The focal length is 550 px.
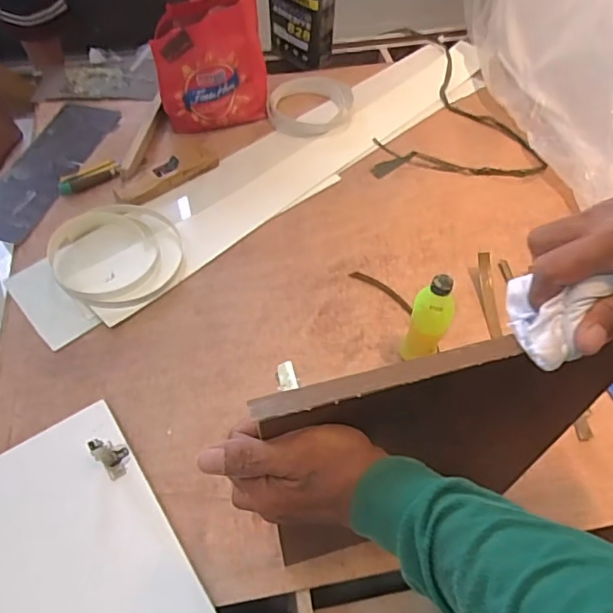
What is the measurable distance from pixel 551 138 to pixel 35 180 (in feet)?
3.803

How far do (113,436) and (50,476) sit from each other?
103 millimetres

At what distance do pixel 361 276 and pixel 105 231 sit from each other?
1.710 feet

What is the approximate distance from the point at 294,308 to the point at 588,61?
0.825 meters

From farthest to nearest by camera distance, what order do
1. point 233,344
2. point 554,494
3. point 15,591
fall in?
point 233,344 → point 554,494 → point 15,591

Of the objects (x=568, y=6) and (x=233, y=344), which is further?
(x=568, y=6)

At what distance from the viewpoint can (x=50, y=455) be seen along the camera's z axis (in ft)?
2.633

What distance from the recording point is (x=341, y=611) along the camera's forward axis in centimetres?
87.0

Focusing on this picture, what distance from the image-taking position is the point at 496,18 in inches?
54.06

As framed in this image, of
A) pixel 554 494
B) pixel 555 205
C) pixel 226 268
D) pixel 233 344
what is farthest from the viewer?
pixel 555 205

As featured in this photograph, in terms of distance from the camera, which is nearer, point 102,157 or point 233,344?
point 233,344

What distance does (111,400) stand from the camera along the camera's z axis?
3.039 feet

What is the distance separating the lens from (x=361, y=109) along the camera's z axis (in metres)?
1.386

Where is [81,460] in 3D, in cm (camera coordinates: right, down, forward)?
(-33.2, 22.8, 80.8)

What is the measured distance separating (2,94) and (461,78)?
1.442m

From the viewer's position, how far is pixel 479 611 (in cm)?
28.1

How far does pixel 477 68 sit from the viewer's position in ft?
4.816

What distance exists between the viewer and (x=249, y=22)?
1204 mm

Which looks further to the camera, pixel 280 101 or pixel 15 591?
pixel 280 101

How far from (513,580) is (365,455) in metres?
0.121

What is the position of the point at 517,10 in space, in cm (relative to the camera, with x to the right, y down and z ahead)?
(51.8, -72.7, 134.5)

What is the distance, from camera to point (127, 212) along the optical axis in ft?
3.689

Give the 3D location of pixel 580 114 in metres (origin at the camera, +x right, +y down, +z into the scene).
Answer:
(0.598, -0.418, 1.195)
